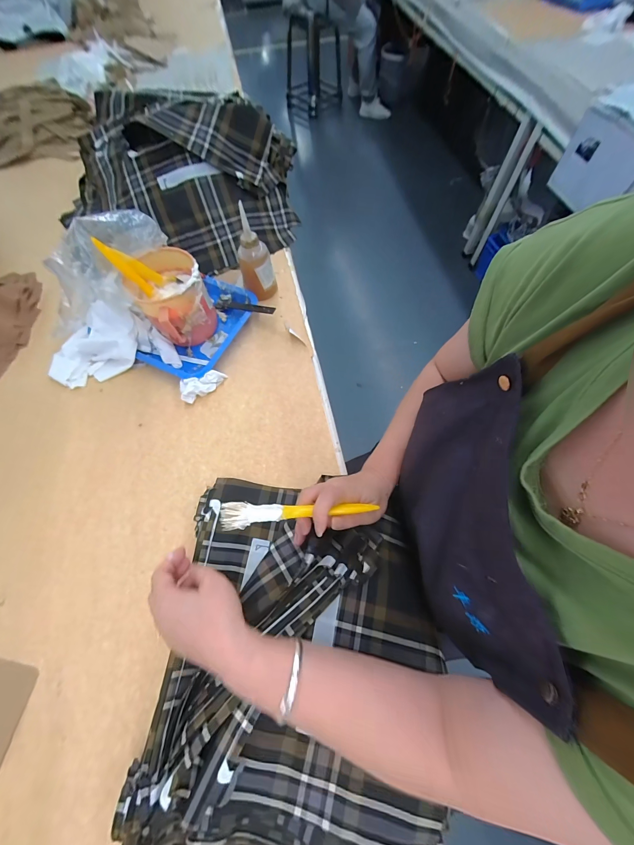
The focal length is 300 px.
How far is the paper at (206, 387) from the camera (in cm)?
53.5
